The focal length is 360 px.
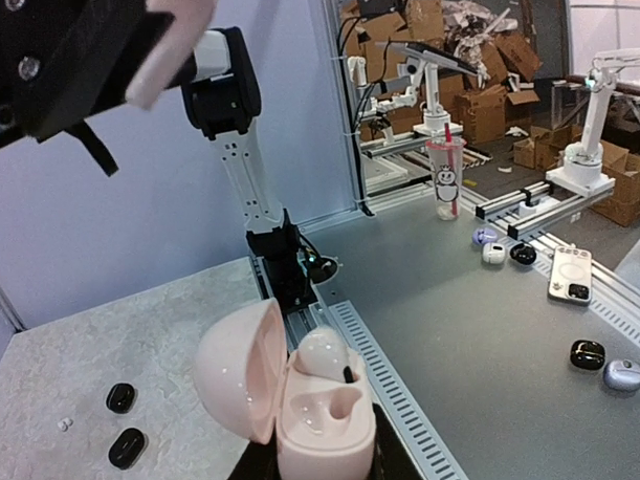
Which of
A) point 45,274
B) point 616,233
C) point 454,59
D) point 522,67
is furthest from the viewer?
point 522,67

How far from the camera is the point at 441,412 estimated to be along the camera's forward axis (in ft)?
1.286

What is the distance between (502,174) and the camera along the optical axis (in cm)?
288.4

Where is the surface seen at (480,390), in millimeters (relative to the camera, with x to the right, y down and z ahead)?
(208, 196, 403)

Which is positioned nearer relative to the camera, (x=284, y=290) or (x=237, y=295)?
(x=284, y=290)

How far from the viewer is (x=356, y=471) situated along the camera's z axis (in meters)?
0.059

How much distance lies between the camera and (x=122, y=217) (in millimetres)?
739

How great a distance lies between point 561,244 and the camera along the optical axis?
0.612m

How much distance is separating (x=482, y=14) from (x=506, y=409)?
14.810 ft

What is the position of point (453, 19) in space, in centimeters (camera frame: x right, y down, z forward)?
(152.0, -252.3, 335.1)

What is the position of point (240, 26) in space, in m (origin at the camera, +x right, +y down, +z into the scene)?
(-0.171, -0.453, 0.654)

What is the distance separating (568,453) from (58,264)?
105.4 cm

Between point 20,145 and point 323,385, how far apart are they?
2.894ft

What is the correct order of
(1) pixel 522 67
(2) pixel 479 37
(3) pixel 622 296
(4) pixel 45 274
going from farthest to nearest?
(1) pixel 522 67 > (2) pixel 479 37 > (4) pixel 45 274 > (3) pixel 622 296

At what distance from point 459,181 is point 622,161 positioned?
215.5cm

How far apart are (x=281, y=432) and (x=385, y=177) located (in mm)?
1055

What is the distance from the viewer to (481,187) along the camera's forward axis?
8.973ft

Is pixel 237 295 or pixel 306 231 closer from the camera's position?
pixel 237 295

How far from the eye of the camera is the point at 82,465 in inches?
14.70

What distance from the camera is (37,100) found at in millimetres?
69

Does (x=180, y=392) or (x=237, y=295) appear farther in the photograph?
(x=237, y=295)

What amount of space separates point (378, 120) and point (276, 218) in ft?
2.770

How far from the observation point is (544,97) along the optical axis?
391.8 centimetres
